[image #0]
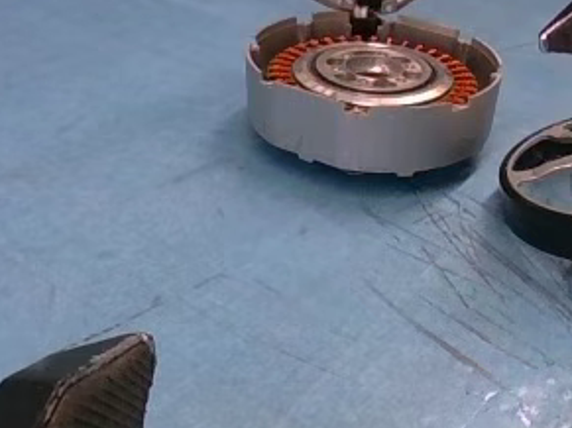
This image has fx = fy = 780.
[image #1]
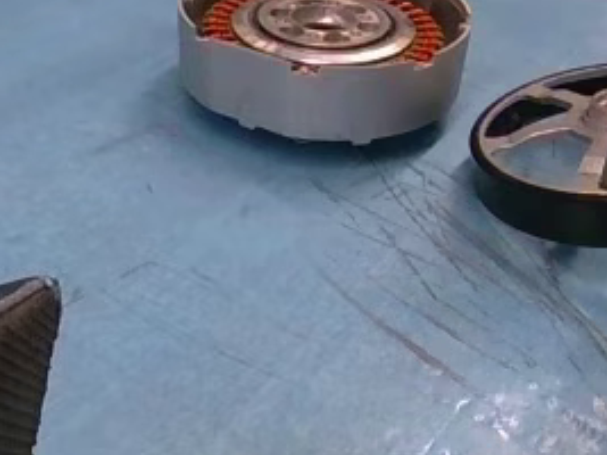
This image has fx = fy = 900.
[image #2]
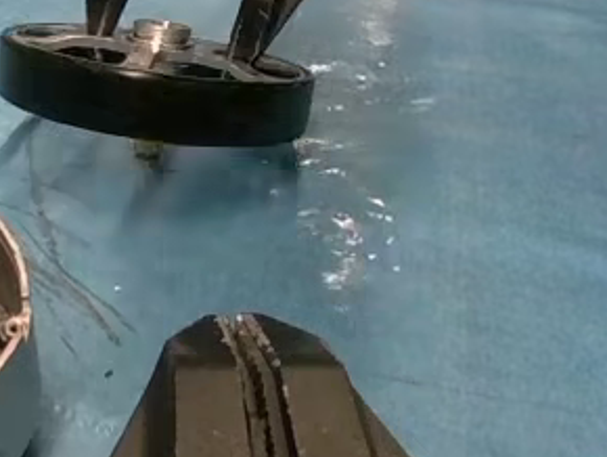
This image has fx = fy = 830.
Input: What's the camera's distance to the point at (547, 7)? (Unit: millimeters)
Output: 326
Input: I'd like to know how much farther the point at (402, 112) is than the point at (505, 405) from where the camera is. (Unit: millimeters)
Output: 84
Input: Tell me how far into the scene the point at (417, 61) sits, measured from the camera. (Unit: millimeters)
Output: 283
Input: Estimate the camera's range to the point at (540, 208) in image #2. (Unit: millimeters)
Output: 227
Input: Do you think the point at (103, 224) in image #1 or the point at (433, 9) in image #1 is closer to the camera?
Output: point at (103, 224) in image #1
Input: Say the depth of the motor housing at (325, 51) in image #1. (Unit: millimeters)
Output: 277
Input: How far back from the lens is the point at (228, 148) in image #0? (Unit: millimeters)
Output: 303
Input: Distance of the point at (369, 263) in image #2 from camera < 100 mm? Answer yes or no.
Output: No.
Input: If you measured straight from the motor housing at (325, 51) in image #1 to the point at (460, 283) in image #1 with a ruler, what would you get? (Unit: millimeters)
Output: 87
